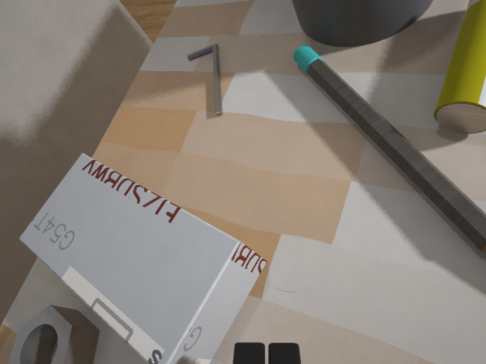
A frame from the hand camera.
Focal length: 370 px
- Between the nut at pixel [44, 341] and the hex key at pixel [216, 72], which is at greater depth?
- Looks like the hex key.
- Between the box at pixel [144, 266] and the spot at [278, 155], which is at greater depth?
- Looks like the spot at [278, 155].
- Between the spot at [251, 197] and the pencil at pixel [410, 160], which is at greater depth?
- Looks like the spot at [251, 197].
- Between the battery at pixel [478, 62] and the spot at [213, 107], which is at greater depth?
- Looks like the spot at [213, 107].
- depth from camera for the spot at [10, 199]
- Estimated at 52.4 cm.
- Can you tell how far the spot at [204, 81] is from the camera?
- Roughly 22.1 cm.
